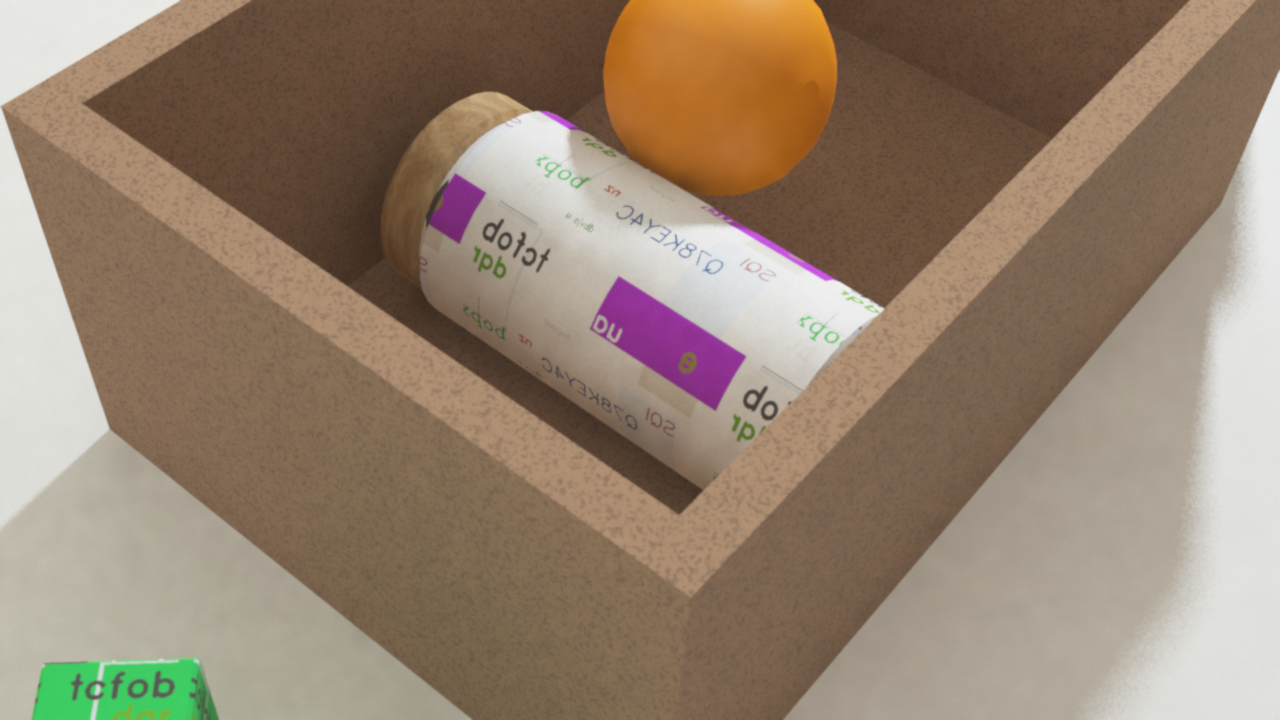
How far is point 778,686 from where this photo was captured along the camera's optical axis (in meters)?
0.387

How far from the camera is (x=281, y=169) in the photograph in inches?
17.39

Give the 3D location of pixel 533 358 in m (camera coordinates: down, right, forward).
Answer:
(0.000, -0.029, 0.441)

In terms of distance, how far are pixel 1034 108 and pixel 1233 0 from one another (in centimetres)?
13.8

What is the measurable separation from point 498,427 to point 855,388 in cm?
7.2

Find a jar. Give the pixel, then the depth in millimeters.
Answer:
(611,281), 420 millimeters

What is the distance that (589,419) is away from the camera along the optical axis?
46.7 centimetres

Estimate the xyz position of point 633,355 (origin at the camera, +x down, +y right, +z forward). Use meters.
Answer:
(-0.001, -0.002, 0.417)

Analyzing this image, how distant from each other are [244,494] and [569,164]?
0.122 m

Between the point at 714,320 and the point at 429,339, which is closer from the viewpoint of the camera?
the point at 714,320

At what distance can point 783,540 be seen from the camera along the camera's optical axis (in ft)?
1.060

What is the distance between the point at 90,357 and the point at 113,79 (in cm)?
9.0

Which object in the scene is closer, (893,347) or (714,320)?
(893,347)

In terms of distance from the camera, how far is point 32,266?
1.642ft

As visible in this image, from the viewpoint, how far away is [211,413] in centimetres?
39.9

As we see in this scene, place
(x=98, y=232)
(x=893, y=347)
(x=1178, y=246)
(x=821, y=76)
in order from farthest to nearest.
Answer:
(x=1178, y=246) > (x=821, y=76) > (x=98, y=232) > (x=893, y=347)

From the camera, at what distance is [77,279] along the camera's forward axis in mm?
405

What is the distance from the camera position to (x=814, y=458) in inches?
12.39
